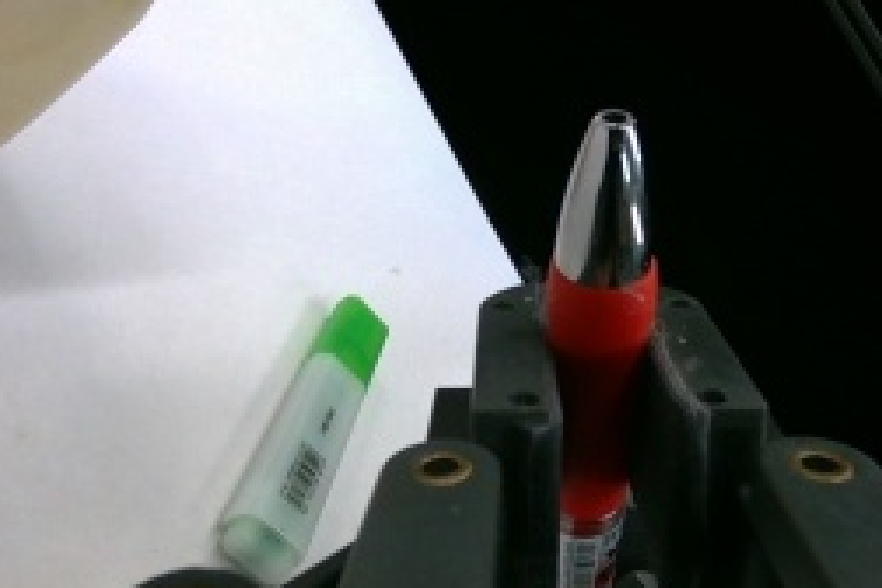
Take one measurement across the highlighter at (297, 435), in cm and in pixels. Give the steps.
Real size ≈ 2.6 cm
Opposite edges: (269, 421), (341, 457)
Apparent size = √((341 − 269)² + (457 − 421)²) = 80 px
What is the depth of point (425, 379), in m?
0.350
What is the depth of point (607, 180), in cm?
8.5
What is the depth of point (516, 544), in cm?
7.9
